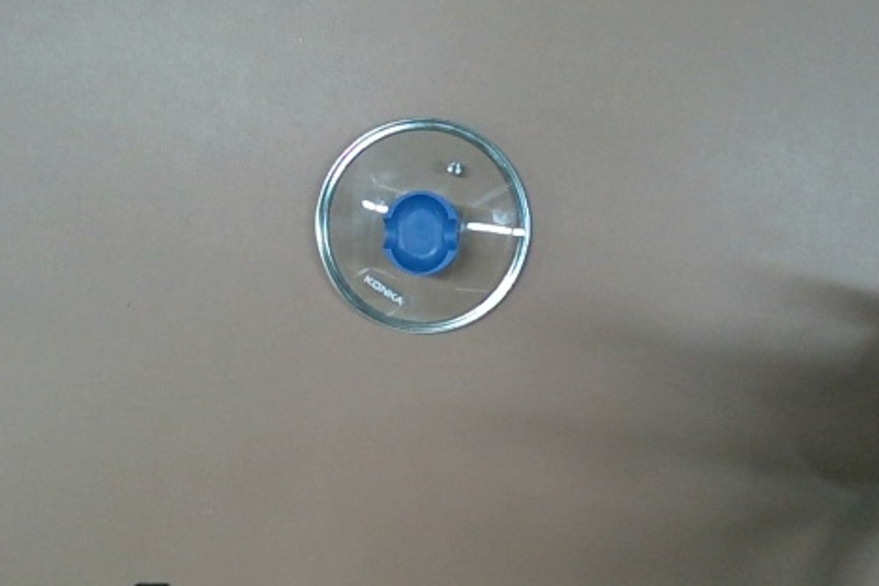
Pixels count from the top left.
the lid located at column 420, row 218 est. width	171 mm
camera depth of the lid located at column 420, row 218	530 mm
